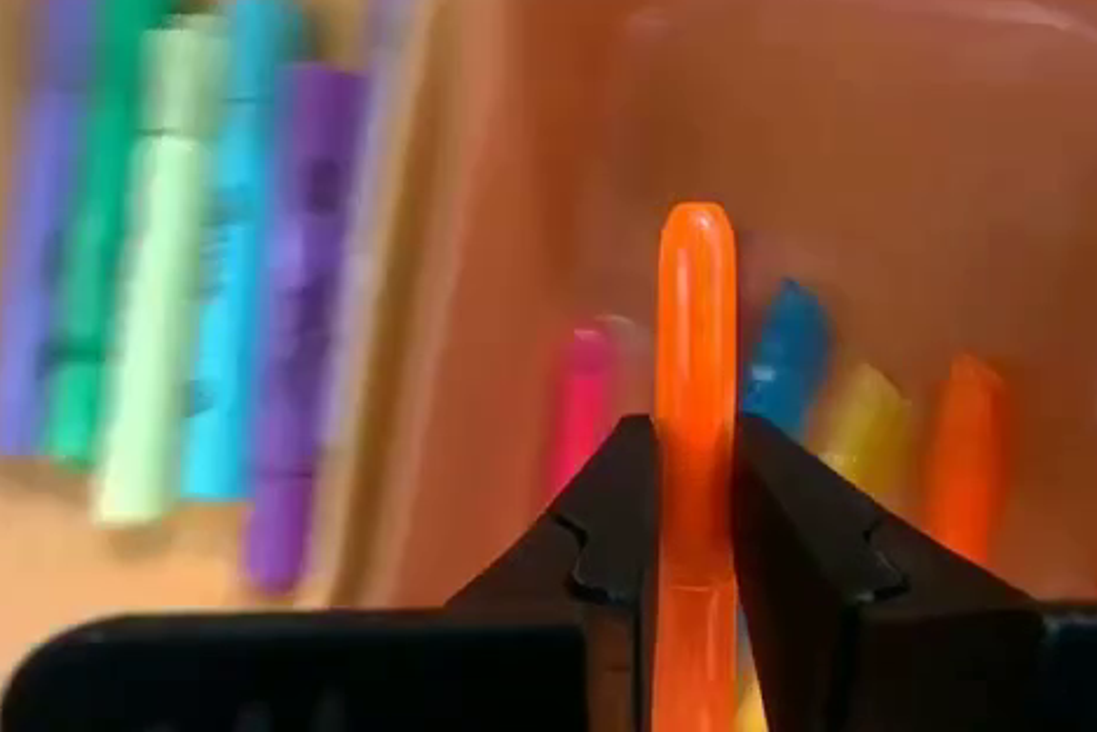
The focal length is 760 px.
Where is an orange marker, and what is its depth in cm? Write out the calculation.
Position in the image: (969, 453)
Opposite edges: (930, 454), (1007, 463)
Apparent size = sqrt((1007 - 930)**2 + (463 - 454)**2) = 78 px
Real size ~ 1.5 cm
Depth = focal length * real size / apparent size = 760 * 1.5 / 78 = 14.6 cm
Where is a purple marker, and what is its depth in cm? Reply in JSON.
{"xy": [66, 1], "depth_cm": 18.5}
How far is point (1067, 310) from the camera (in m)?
0.155
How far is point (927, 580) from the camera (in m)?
0.061
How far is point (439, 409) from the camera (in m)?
0.170
